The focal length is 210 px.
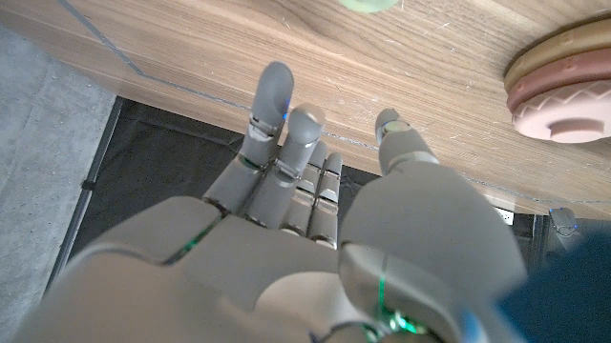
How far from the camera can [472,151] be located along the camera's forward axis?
0.389 meters

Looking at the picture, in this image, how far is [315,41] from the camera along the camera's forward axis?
0.751 feet

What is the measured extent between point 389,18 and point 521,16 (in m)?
0.091

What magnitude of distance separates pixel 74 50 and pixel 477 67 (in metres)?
0.663

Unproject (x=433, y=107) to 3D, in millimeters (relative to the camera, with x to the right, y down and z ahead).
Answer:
(169, -90, 288)

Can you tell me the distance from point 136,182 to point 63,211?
0.610 ft

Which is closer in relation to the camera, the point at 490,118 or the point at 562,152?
the point at 490,118

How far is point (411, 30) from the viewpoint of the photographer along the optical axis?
187mm

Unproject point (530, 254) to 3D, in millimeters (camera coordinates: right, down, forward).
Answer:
(860, 273, 828)

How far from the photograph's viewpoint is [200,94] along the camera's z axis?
46.6 cm

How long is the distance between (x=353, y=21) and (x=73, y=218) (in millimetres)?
895

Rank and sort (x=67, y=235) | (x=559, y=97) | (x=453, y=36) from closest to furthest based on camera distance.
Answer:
(x=559, y=97) < (x=453, y=36) < (x=67, y=235)

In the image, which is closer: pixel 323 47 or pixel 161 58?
pixel 323 47

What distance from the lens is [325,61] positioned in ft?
0.838

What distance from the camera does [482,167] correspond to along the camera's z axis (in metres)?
0.449

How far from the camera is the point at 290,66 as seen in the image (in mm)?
282

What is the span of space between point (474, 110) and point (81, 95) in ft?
2.901

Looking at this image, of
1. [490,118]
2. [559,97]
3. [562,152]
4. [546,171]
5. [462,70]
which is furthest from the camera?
[546,171]

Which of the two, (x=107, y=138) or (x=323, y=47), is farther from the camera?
(x=107, y=138)

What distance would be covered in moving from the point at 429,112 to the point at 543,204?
23.51 inches

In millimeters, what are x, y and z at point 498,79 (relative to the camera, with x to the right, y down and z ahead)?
(191, -93, 215)

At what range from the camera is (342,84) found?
293 mm

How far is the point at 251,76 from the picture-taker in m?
0.335
